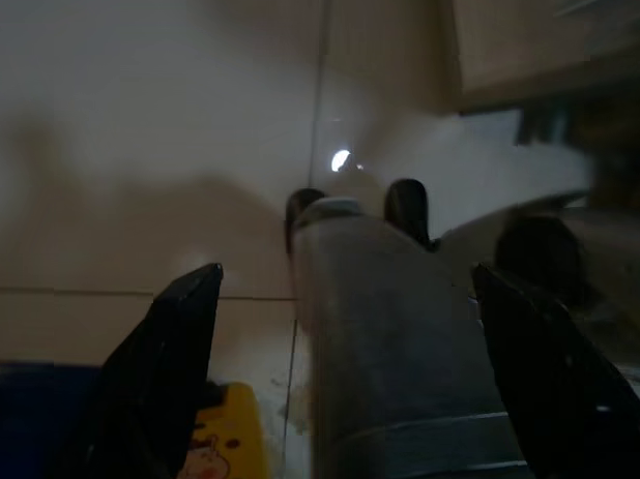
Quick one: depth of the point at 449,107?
About 62.7cm
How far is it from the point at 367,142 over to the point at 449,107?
About 13.7cm
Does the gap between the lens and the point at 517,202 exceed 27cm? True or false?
True
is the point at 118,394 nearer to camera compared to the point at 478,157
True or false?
True
